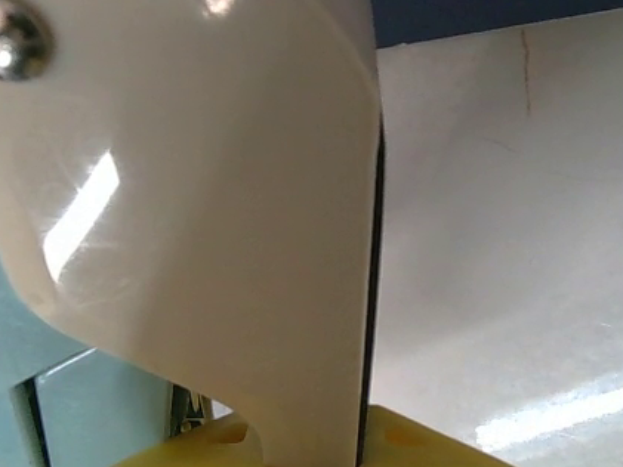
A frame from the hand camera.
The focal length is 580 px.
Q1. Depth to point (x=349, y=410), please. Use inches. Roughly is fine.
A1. 3 in.

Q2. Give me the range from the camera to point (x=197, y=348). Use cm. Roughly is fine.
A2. 7 cm.

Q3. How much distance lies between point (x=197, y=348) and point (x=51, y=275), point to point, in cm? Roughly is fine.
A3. 2 cm.

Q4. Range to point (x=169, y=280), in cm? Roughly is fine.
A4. 6 cm.

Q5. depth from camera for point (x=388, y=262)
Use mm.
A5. 176 mm.

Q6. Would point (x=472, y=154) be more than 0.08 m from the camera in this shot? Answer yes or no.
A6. Yes.

